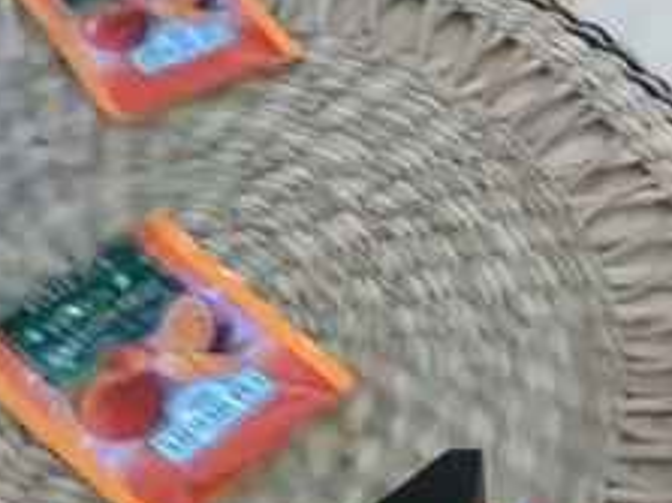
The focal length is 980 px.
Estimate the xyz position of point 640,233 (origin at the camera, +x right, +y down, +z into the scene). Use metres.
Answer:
(0.094, -0.006, 0.292)

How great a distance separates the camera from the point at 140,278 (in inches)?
10.89

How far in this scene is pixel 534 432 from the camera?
10.08 inches

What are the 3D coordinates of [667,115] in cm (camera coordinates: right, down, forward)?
(11.3, -4.7, 32.5)

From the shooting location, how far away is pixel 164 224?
29.0 centimetres

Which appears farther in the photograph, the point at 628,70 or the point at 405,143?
the point at 628,70

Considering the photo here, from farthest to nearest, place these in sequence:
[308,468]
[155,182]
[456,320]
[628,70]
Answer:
[628,70]
[155,182]
[456,320]
[308,468]

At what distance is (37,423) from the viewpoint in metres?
0.250

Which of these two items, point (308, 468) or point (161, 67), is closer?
point (308, 468)

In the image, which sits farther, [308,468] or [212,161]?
[212,161]

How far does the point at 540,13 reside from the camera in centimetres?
35.3

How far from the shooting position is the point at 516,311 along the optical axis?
0.277 meters

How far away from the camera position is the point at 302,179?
0.304 meters

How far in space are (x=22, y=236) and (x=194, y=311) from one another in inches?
2.14

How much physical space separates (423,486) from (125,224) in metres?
0.212

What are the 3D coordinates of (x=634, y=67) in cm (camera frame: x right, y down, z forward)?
(10.6, -6.6, 34.0)

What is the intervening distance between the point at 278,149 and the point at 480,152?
2.45 inches

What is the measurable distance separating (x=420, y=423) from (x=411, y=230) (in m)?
0.063

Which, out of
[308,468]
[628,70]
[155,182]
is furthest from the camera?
[628,70]

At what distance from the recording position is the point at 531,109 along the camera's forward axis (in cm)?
32.2

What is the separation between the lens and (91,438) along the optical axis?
24.7cm

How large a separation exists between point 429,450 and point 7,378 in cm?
10.5

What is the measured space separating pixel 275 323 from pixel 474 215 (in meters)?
0.070
